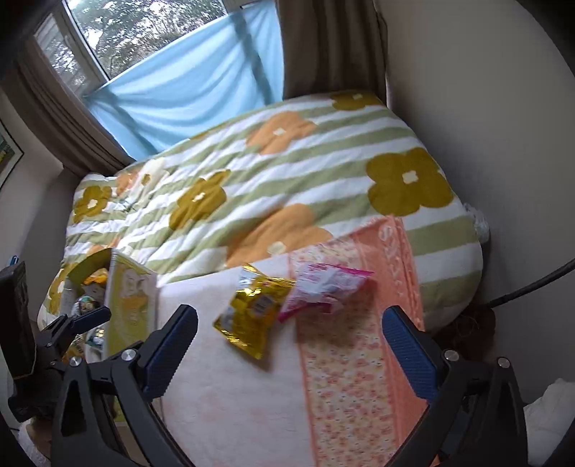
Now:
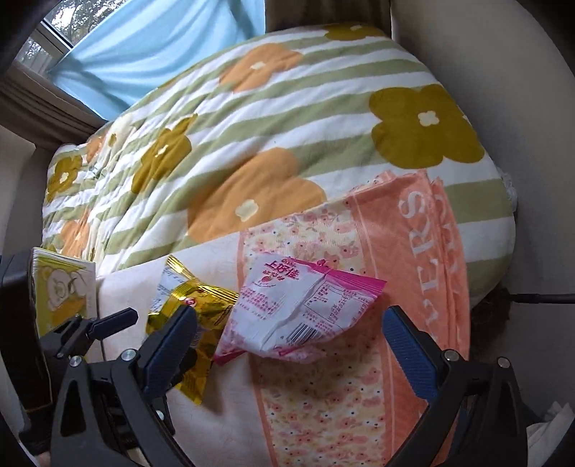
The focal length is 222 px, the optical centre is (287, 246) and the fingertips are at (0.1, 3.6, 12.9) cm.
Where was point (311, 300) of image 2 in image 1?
[335, 277]
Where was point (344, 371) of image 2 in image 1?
[354, 325]
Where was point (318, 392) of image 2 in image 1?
[339, 341]
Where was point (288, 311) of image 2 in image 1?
[325, 280]
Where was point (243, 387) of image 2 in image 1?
[290, 344]
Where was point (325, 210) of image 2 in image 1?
[338, 240]
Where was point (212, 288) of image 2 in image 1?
[277, 279]
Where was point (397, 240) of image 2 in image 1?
[379, 252]
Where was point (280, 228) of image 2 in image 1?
[313, 250]
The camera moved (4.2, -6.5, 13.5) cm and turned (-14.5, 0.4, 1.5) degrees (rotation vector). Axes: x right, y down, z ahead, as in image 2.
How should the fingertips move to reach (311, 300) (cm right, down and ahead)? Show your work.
Match in image 1: (335, 277)
Lens distortion: small
Corrected for the turn = (335, 277) rotated by (14.5, -0.4, -1.5) degrees = (333, 219)
Shift in y = 219 - 300 = -81 px
Pixels from centre = 219 - 246 = -27 px
Depth = (focal length × move down - pixels from centre × move ahead) / shift = (222 × (-6.5) - (-27) × 13.5) / (-81) = (-1443 - (-364.5)) / (-81) = -1078.5 / (-81) = 13.3 cm
Right of the camera = (x - centre x) × depth / focal length = (311 - 287) × 13.3 / 222 = 1.4 cm
Down from the camera = (y - centre y) × depth / focal length = (300 - 246) × 13.3 / 222 = 3.2 cm
Offset = (right, down, depth) - fingertips = (1.4, 3.2, 13.3) - (0.1, 3.6, 12.9) = (1.3, -0.4, 0.4) cm
If I closed now, would that point be between the fingertips? yes
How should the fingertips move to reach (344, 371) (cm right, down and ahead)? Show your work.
Match in image 1: (354, 325)
Lens distortion: too large to triangulate
Depth ≈ 14.5 cm
Right of the camera ≈ 4.3 cm
Down from the camera ≈ 9.5 cm
Offset = (right, down, depth) - fingertips = (4.3, 9.5, 14.5) - (0.1, 3.6, 12.9) = (4.2, 5.9, 1.6) cm
If I closed now, would that point be between the fingertips? no
